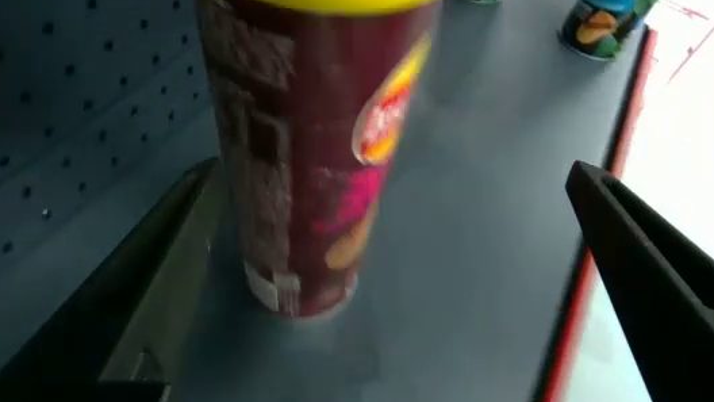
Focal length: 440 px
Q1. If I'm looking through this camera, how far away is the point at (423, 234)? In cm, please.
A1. Roughly 30.2 centimetres.

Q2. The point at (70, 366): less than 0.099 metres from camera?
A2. Yes.

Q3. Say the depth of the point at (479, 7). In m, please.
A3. Roughly 0.477 metres.

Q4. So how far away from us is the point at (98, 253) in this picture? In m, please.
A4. Roughly 0.272 metres.

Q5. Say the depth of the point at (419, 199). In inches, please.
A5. Roughly 12.5 inches.

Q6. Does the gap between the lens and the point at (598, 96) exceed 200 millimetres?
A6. Yes.

